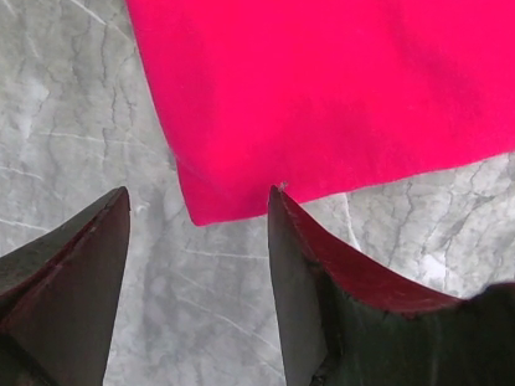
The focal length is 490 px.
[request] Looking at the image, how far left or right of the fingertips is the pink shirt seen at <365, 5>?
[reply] 5.1 cm right.
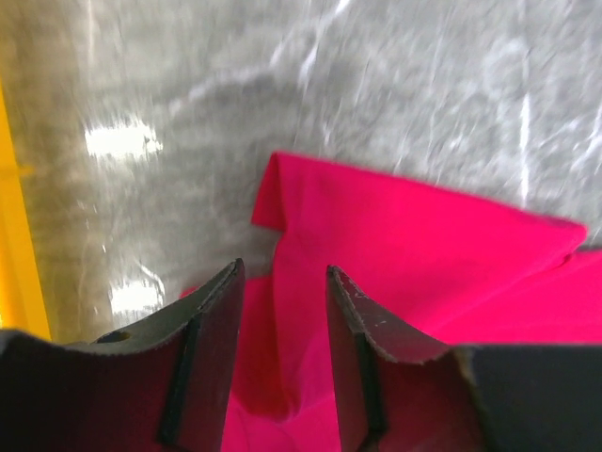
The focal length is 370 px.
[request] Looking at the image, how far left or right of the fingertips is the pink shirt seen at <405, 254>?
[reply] 6.5 cm right.
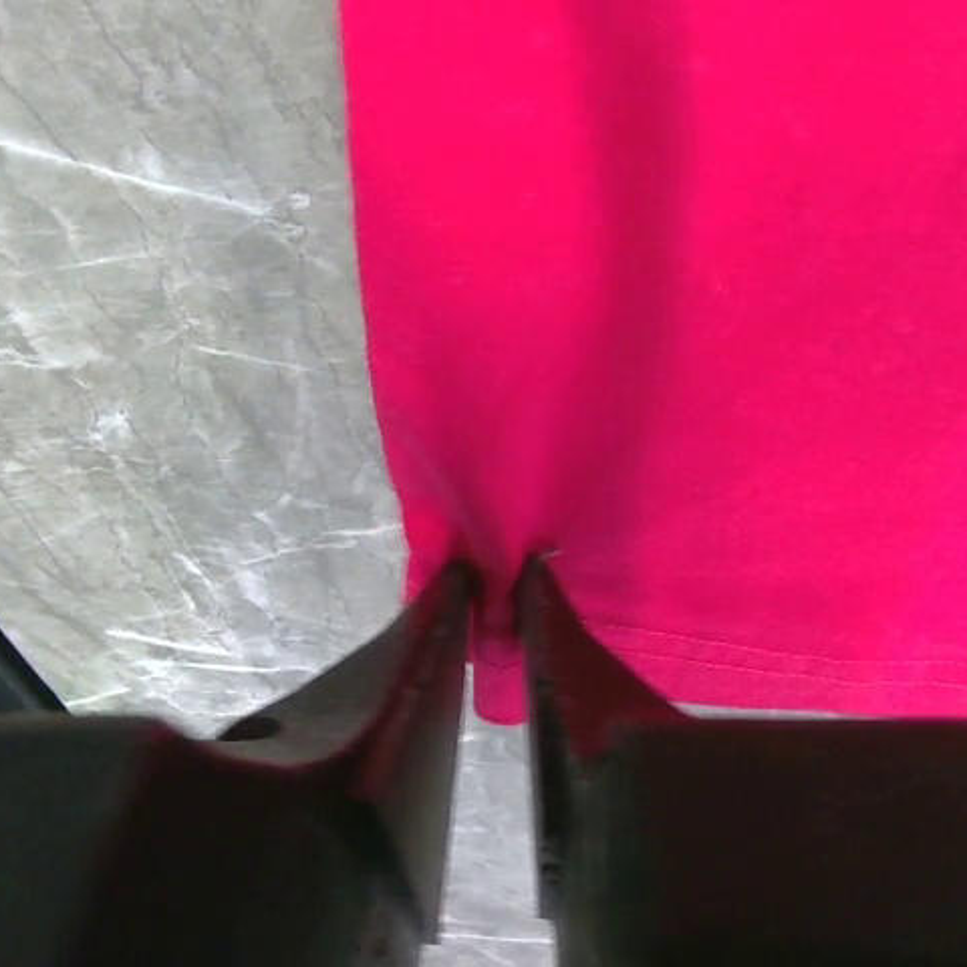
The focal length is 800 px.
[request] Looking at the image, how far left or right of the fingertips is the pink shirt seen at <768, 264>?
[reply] 3.9 cm right.
